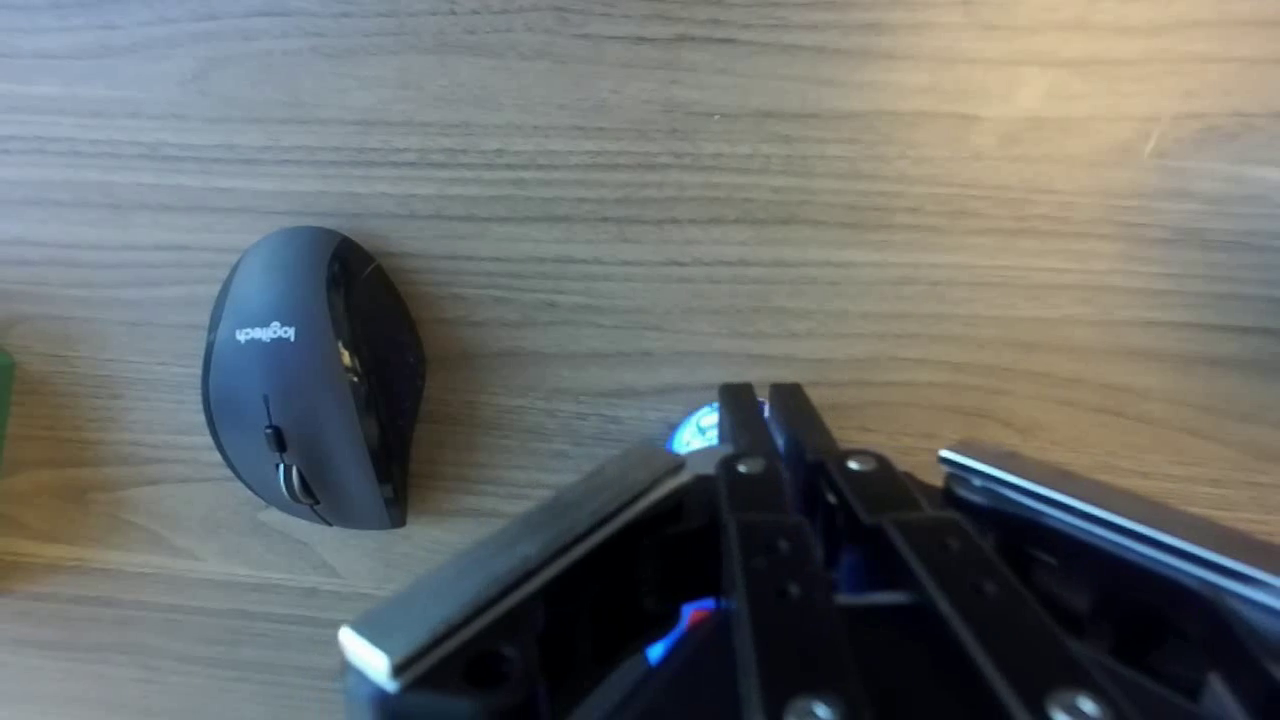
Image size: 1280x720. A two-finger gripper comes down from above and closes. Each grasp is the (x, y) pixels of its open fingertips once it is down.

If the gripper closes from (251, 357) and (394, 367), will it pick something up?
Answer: No

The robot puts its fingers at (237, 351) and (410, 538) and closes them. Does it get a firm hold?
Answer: No

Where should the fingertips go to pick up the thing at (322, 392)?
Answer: [[205, 324], [450, 368]]

